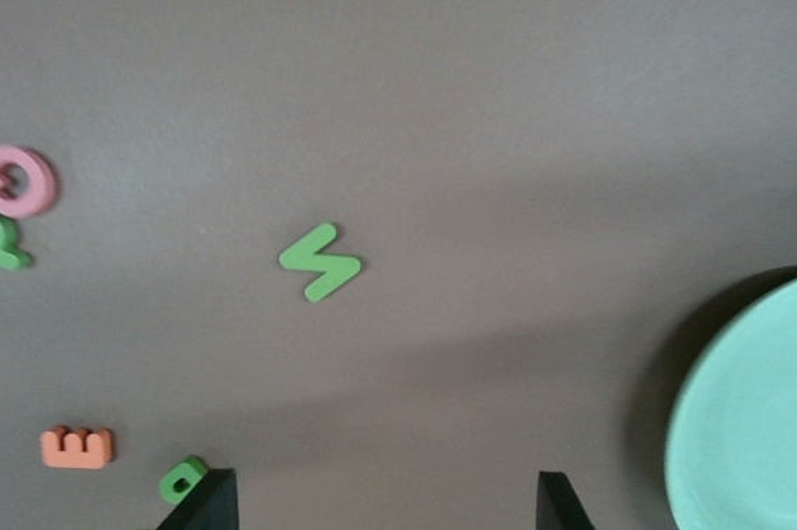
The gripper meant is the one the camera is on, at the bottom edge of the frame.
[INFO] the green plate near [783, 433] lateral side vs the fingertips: right
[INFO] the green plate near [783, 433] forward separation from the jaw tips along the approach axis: 0.141 m
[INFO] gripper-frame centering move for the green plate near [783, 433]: 0.216 m right / 0.026 m down
